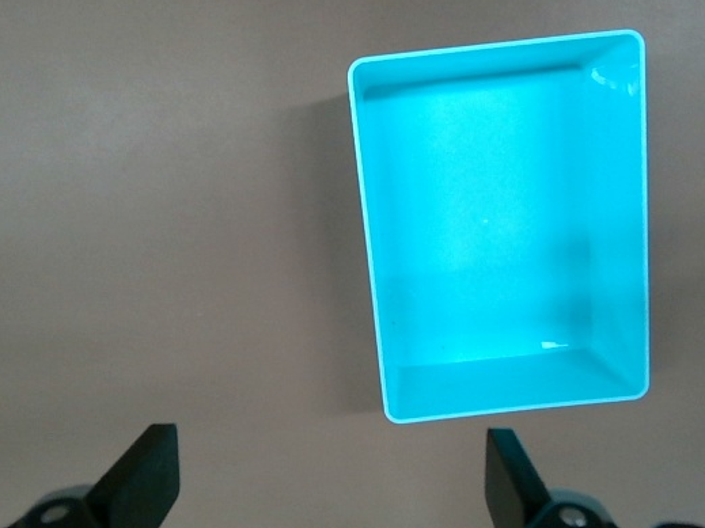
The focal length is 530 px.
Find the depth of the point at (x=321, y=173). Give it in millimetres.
Seen from the camera, the point at (x=321, y=173) lies at a depth of 527 mm.

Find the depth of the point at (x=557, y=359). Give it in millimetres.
Seen from the camera, the point at (x=557, y=359) lies at a depth of 543 mm.

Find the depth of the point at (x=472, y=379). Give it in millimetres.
Seen from the camera, the point at (x=472, y=379) lies at a depth of 526 mm.

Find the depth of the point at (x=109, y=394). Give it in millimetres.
Seen from the camera, the point at (x=109, y=394) lies at a depth of 583 mm.

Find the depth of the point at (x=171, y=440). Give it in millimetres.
Seen from the camera, the point at (x=171, y=440) lies at a depth of 149 mm.

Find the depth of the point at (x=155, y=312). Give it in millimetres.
Seen from the camera, the point at (x=155, y=312) lies at a depth of 562 mm.

